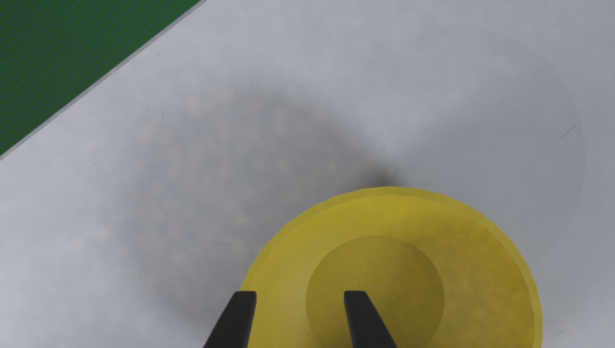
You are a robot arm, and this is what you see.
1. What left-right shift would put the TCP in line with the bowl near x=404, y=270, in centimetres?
Close to 4.3 centimetres to the right.
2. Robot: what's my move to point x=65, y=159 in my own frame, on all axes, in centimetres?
9.5 centimetres to the left, 3.0 centimetres up and 6.6 centimetres forward in the gripper frame.
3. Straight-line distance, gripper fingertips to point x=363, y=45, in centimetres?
About 10.3 centimetres from point x=363, y=45.
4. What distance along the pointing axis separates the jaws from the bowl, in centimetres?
6.1 centimetres or so.
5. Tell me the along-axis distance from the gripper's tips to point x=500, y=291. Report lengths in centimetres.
4.4 centimetres from the fingertips.
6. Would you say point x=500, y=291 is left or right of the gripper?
Easy: right.
